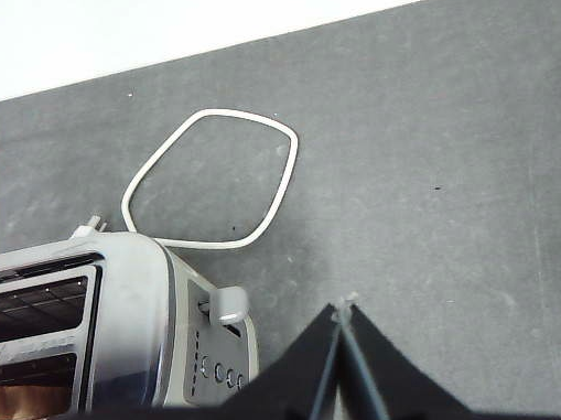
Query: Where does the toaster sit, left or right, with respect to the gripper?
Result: left
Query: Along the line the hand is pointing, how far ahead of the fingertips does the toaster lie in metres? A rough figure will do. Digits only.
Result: 0.15
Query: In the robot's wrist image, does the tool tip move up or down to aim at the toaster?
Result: down
